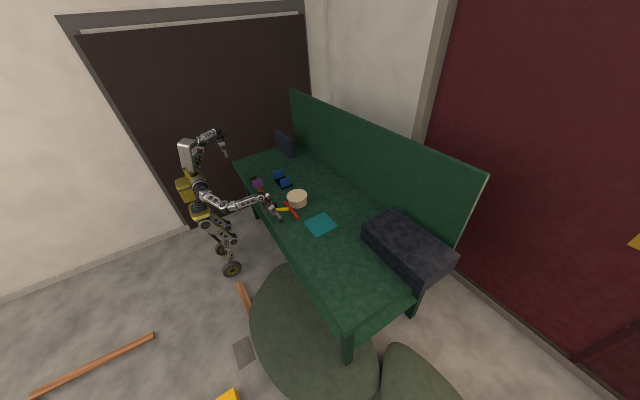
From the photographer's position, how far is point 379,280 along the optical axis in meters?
1.49

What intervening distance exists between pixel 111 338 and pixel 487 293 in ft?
11.82

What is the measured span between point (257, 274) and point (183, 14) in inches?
104.98

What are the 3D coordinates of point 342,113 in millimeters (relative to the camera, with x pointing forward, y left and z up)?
(1997, -193, 741)

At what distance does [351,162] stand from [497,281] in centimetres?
170.0

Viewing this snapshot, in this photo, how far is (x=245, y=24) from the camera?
2400 millimetres

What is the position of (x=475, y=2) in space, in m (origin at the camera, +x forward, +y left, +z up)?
(1.483, -0.989, 1.256)

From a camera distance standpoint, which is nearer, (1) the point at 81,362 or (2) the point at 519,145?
(2) the point at 519,145

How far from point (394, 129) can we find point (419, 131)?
540 millimetres

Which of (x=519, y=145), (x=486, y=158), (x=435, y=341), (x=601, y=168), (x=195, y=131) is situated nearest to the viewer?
(x=601, y=168)

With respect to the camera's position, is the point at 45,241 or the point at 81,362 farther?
the point at 45,241

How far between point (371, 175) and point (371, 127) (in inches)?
16.11

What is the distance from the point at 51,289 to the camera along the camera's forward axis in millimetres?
2678

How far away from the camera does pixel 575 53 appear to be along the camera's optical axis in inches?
47.67

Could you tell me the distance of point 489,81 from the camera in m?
1.58

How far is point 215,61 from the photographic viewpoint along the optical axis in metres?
2.43

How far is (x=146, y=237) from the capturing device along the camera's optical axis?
3.06 m

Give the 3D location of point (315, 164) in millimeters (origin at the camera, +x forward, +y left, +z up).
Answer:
(2641, 51, 402)

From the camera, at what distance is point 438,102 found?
194.1 cm

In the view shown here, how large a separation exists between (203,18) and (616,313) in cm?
394.3

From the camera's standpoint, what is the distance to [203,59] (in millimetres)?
2368

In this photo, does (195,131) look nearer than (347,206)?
No

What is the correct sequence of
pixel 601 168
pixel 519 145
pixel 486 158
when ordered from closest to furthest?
pixel 601 168 → pixel 519 145 → pixel 486 158
